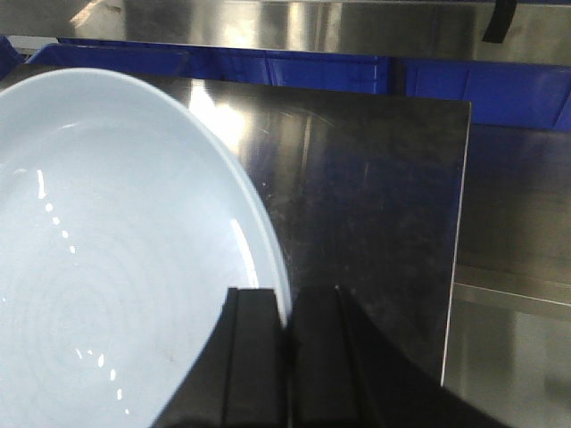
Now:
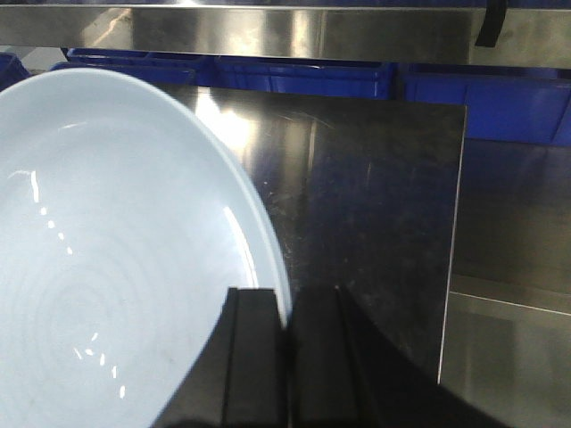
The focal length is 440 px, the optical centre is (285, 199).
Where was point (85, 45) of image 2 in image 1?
[75, 35]
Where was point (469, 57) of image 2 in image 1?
[474, 53]
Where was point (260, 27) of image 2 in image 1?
[257, 18]
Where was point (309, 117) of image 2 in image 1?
[307, 112]
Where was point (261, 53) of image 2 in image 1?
[258, 45]
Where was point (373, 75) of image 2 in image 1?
[373, 58]
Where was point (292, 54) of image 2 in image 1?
[289, 47]
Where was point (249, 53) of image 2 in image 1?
[245, 45]
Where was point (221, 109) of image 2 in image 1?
[216, 103]
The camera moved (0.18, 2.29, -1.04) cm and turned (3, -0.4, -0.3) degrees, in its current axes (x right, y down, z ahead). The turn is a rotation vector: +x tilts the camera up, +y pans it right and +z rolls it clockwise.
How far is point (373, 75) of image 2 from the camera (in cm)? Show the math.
Same point in image 1: (373, 58)
Lens distortion: small
With the camera's turn undone = (373, 58) rotated by (-3, 0.4, 0.3) degrees = (376, 83)
Shift in y = 83 - 75 = 8 px, too small to triangulate
Estimated depth ≈ 92.4 cm
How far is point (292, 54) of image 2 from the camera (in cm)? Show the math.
Same point in image 1: (289, 47)
Lens distortion: small
With the camera's turn undone = (289, 47) rotated by (-3, 0.4, 0.3) degrees = (293, 72)
Shift in y = 72 - 54 = 18 px
Pixels from centre = 72 - 199 = -127 px
Depth = (focal length × move down - pixels from centre × move ahead) / shift = (440 × 2.29 - (-127) × (-1.04)) / 18 = (1007.6 - 132.08) / 18 = 875.52 / 18 = 48.6 cm
